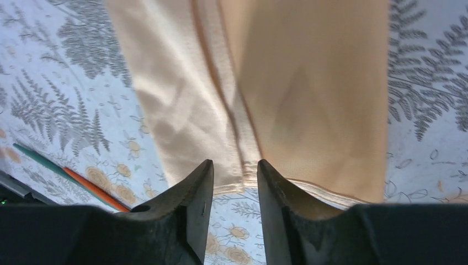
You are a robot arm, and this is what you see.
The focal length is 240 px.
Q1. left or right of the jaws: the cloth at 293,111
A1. Right, that's it.

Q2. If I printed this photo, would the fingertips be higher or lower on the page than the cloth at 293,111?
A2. The fingertips are lower in the photo.

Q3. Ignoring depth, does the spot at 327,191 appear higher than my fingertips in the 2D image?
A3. No.

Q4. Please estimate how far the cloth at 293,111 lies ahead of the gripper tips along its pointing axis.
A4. Roughly 0.027 m ahead of the tips.

